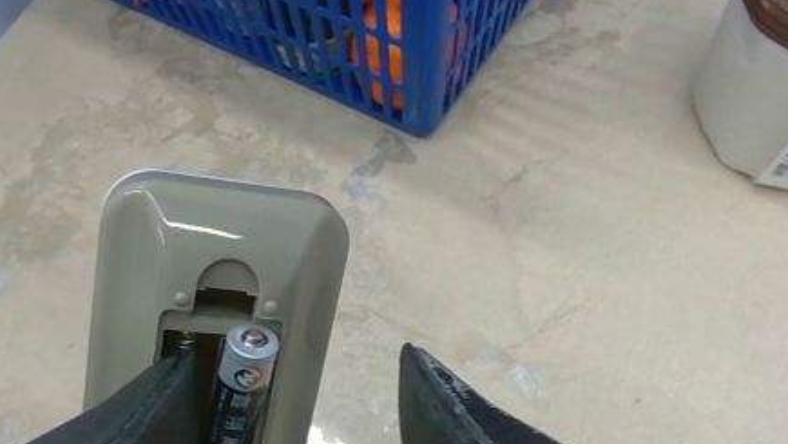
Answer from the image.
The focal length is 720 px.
**Question:** For the battery at (250, 348), what's the left/right correction for the gripper?
**Answer:** Left: 8 millimeters.

